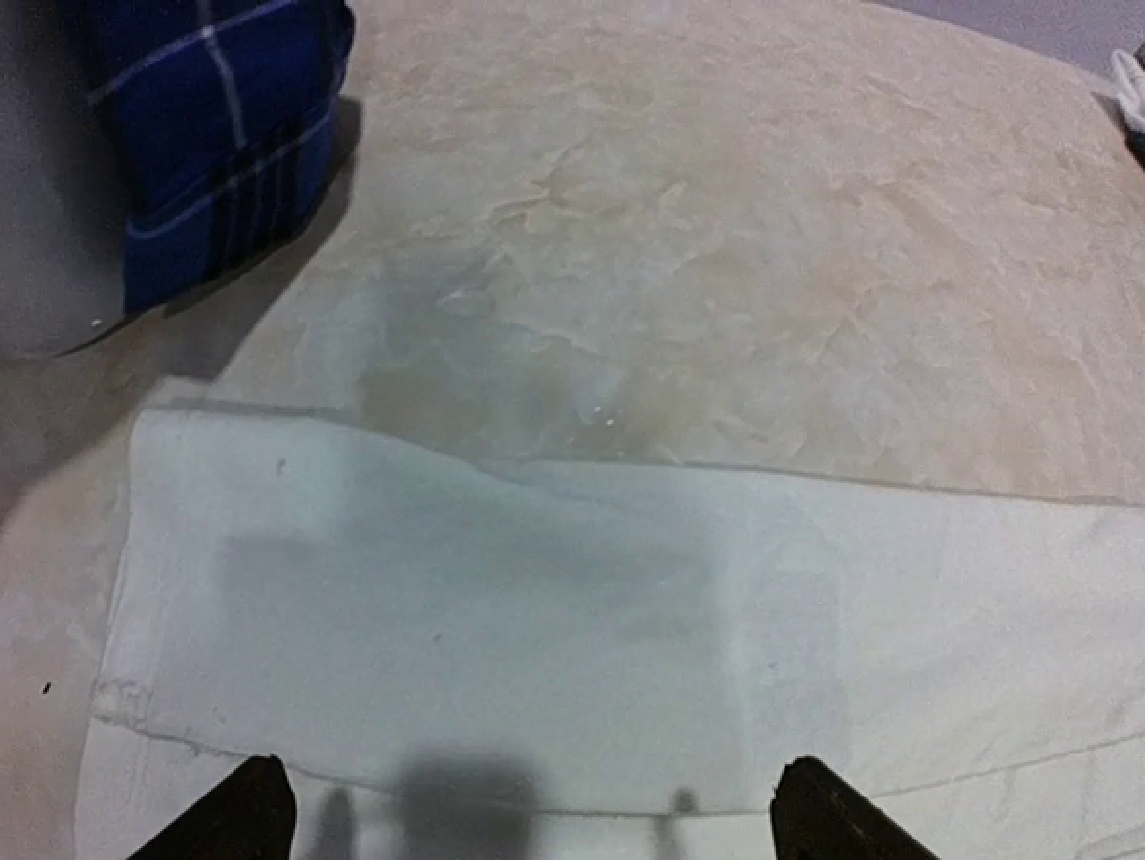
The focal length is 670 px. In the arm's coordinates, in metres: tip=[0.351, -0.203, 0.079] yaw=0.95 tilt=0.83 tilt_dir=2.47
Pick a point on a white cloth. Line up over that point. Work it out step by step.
White cloth: at (354, 604)
Where the gripper would land: (517, 770)
Offset right in the picture ≈ -0.047 m
Offset up in the picture ≈ 0.045 m
Picture right, in the arm's axes = (cos(yaw), sin(yaw)) = (cos(0.95), sin(0.95)) = (0.582, 0.813)
Picture up, in the arm's axes = (-sin(yaw), cos(yaw)) = (-0.813, 0.582)
Move = offset right × picture right + offset up × picture up = -0.047 × (0.582, 0.813) + 0.045 × (-0.813, 0.582) = (-0.064, -0.012) m
New position = tip + move = (0.351, -0.203) + (-0.064, -0.012) = (0.287, -0.215) m
Length of the move = √((-0.064)² + (-0.012)²) = 0.065 m
Lined up to begin with (within 0.02 m)? 0.065 ≥ 0.02, so no
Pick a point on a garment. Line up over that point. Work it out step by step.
Garment: at (212, 92)
Where the gripper would land: (517, 770)
Offset right in the picture ≈ -0.085 m
Offset up in the picture ≈ 0.157 m
Picture right, in the arm's axes = (cos(yaw), sin(yaw)) = (cos(0.95), sin(0.95)) = (0.582, 0.813)
Picture up, in the arm's axes = (-sin(yaw), cos(yaw)) = (-0.813, 0.582)
Move = offset right × picture right + offset up × picture up = -0.085 × (0.582, 0.813) + 0.157 × (-0.813, 0.582) = (-0.177, 0.022) m
New position = tip + move = (0.351, -0.203) + (-0.177, 0.022) = (0.174, -0.181) m
Length of the move = √((-0.177)² + 0.022²) = 0.178 m
Lined up to begin with (within 0.02 m)? 0.178 ≥ 0.02, so no
